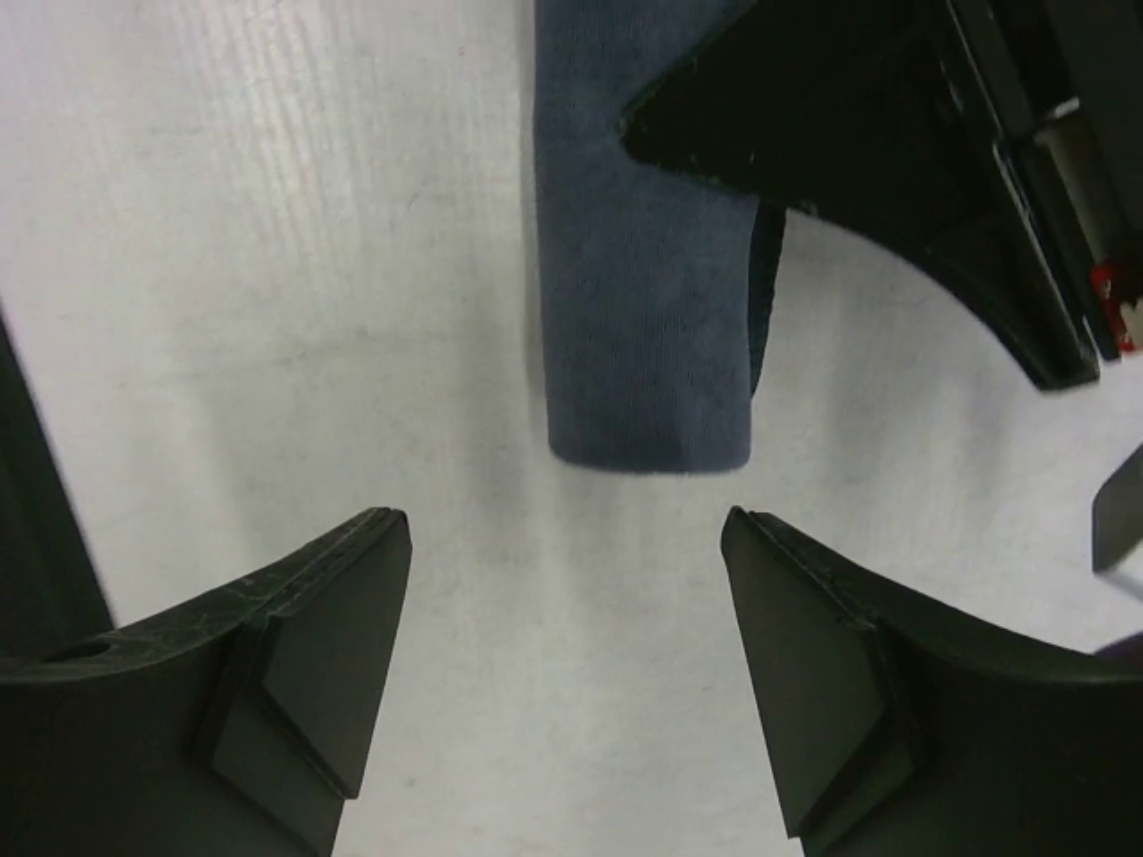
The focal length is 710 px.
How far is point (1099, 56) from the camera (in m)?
0.115
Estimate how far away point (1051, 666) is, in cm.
6.4
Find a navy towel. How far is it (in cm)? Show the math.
Location: (643, 322)
Endpoints: (538, 236), (781, 236)
Size in the image = 781 − 538 = 243 px
Real size ≈ 7.4 cm
Distance = focal length × real size / size in the image = 710 × 7.4 / 243 = 21.6 cm
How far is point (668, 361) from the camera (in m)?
0.200
